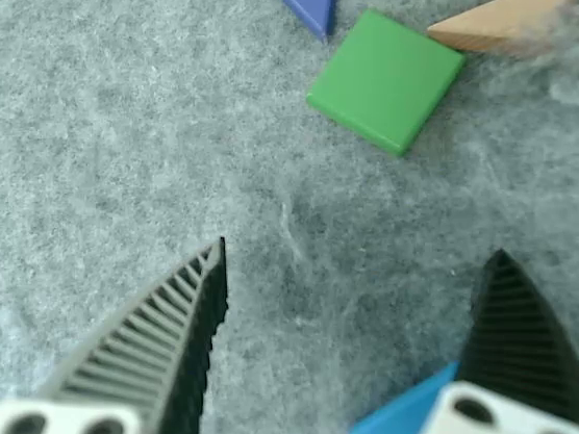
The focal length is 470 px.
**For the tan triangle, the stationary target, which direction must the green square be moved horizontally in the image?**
right

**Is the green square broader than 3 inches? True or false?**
false

